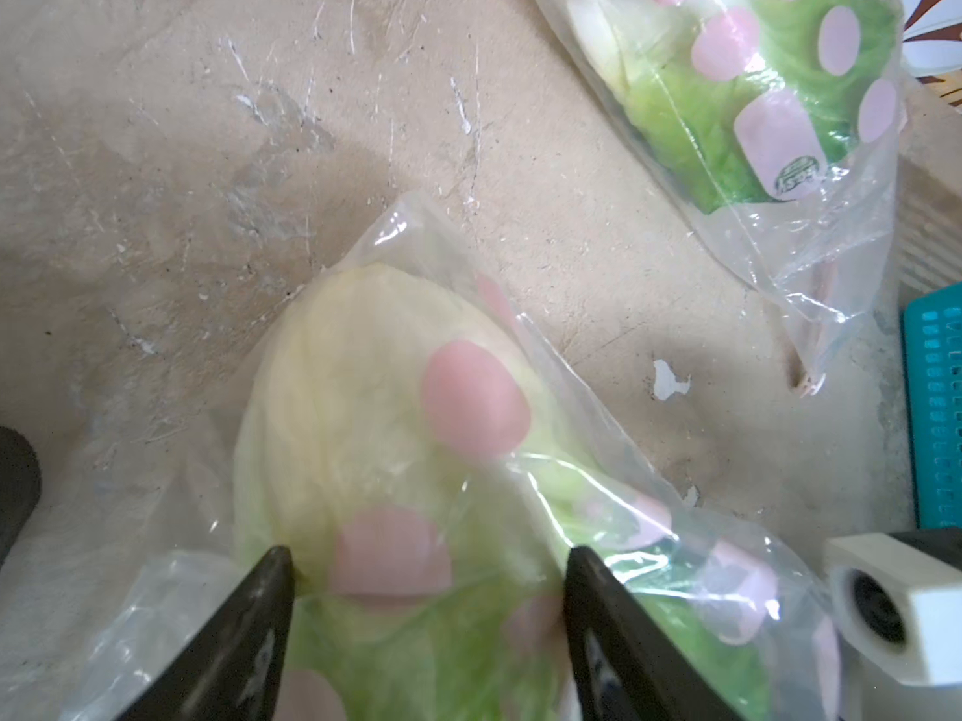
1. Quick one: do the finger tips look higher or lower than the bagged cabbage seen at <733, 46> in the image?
lower
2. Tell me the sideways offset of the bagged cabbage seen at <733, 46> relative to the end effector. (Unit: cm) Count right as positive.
12.6
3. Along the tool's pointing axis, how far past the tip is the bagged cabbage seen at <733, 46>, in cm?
15.1
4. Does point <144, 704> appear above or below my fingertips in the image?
below
